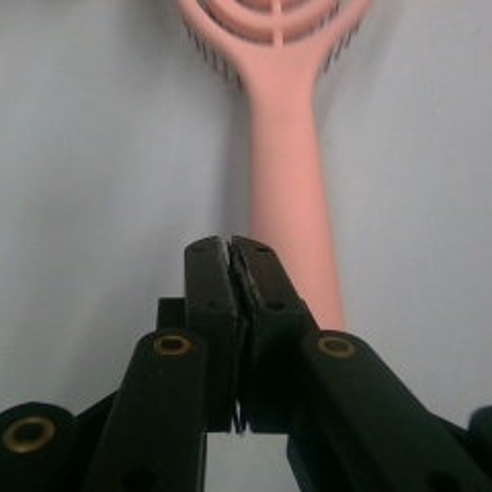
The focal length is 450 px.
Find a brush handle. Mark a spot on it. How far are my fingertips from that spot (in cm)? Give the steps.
Where the fingertips would meet: pixel (224, 275), depth ≈ 11.4 cm
Brush handle: pixel (290, 220), depth ≈ 12.3 cm
Forward = object depth − fingertip depth = 12.3 − 11.4 = 0.9 cm
Right of the fingertips ≈ 1.9 cm
Down from the fingertips ≈ -1.5 cm
Total distance = √(forward² + right² + down²) = √(0.9² + 1.9² + (-1.5)²) = 2.6 cm
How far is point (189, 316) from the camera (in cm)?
7.8
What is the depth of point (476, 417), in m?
0.058
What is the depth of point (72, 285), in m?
0.167
